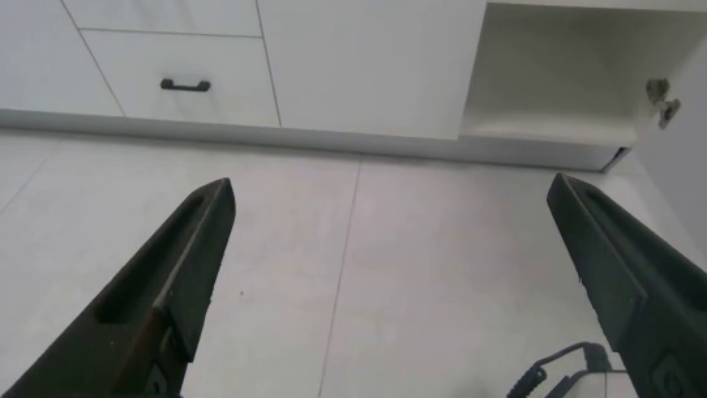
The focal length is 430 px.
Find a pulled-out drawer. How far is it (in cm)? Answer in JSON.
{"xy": [195, 78], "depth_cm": 86.3}
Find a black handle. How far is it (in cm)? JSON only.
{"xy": [168, 85], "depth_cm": 86.5}
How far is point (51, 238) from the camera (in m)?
0.873
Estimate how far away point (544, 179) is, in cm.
97.7
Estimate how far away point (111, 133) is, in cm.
107.5
